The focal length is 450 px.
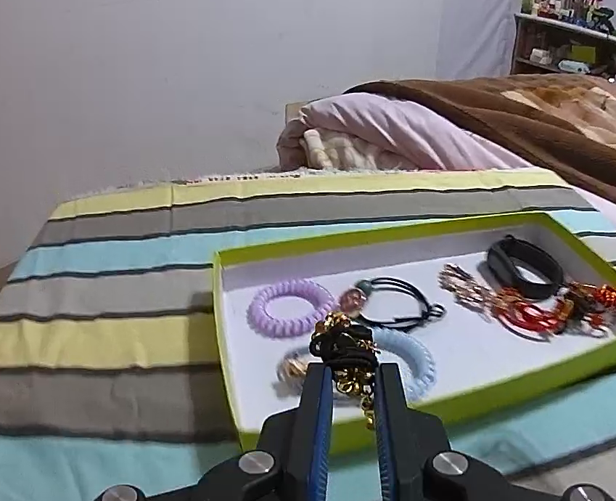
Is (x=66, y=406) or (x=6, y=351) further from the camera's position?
(x=6, y=351)

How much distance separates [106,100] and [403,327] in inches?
44.76

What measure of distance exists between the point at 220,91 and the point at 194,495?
1.376 m

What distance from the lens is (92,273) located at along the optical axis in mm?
332

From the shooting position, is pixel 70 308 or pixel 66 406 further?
pixel 70 308

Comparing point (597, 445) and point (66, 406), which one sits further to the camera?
point (66, 406)

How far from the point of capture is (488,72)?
6.938ft

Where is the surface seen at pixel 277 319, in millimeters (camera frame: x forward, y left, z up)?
(287, 20, -44)

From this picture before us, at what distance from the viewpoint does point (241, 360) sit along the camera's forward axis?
259 mm

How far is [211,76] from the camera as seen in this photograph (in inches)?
49.74

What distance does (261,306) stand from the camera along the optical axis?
0.294 meters

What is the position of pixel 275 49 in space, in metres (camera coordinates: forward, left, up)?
(1.346, 0.118, 0.650)

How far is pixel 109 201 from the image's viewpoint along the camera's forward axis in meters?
0.435

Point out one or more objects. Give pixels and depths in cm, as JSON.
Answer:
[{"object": "lime-green tray", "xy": [507, 390], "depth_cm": 20.7}]

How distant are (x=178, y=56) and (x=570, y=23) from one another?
210.7 centimetres

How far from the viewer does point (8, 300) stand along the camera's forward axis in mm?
302

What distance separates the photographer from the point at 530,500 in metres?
0.061

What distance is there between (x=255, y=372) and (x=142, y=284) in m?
0.126
